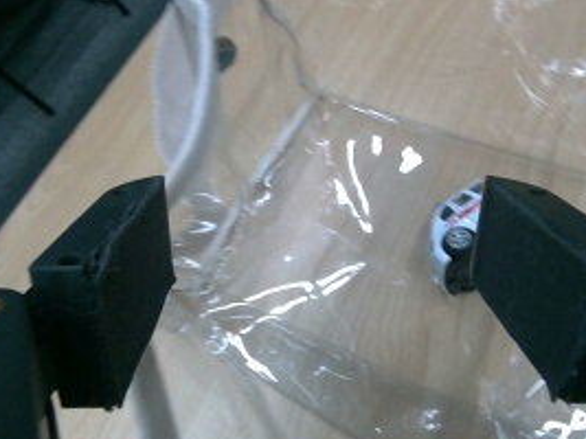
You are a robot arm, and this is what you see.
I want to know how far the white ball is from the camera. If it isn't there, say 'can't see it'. can't see it
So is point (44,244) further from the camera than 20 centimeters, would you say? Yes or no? yes
